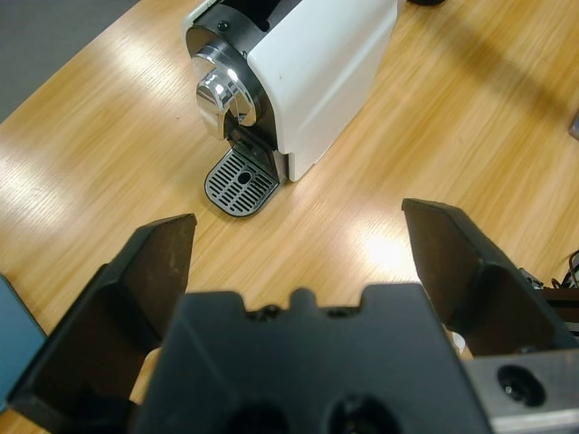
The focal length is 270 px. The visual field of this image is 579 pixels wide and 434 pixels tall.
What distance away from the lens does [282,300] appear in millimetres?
354

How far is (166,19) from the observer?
0.437 meters

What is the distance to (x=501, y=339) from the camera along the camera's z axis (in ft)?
0.234

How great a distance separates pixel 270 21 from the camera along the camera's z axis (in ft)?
0.620

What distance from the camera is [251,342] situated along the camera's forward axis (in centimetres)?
5.0

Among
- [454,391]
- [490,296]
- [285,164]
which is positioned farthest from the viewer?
[285,164]

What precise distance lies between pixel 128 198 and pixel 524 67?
66.4cm

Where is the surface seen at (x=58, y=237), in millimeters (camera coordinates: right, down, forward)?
(-325, 4, 363)

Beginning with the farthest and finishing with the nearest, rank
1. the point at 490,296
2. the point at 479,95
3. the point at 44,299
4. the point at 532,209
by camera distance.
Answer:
the point at 479,95 > the point at 532,209 > the point at 44,299 > the point at 490,296

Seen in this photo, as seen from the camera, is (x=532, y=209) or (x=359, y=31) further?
(x=532, y=209)

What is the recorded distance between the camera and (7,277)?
35.0 cm

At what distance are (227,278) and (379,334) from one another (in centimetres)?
32.9

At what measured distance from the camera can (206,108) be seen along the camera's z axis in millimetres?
231

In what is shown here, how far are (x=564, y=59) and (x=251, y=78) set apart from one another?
59.4 centimetres

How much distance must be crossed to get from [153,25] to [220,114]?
36.7 cm

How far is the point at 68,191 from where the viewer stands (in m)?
0.376

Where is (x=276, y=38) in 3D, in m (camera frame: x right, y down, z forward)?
(-0.014, -0.138, 0.188)

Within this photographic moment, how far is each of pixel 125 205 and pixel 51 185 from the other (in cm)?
11.4

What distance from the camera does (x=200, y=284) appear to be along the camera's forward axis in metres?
0.356

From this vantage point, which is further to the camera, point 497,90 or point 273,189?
point 497,90

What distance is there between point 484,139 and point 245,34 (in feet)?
1.293

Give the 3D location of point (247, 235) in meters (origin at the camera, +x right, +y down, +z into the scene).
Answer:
(-0.067, 0.001, 0.371)

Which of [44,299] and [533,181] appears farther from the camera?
[533,181]
